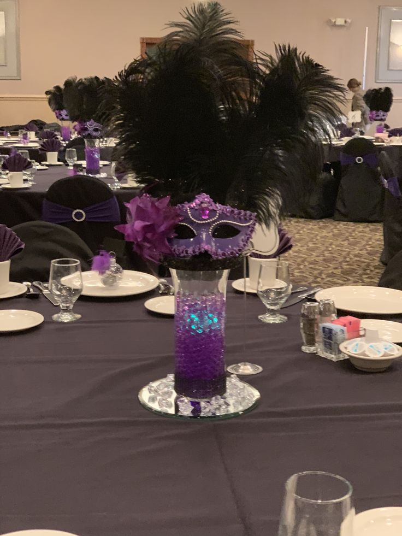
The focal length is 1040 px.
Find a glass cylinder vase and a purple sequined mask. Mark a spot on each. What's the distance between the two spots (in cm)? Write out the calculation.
Glass cylinder vase: pixel (200, 332), depth ≈ 208.2 cm
Purple sequined mask: pixel (212, 229), depth ≈ 202.9 cm
Gap across the image ≈ 20.4 cm
Depth gap = 208.2 - 202.9 = 5.3 cm
Total distance = √(gap across the image² + depth gap²) = √(20.4² + 5.3²) = 21.1 cm
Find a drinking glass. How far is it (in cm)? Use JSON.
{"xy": [65, 287], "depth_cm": 265.1}
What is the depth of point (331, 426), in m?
2.043
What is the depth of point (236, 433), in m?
2.013
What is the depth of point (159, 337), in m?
2.547
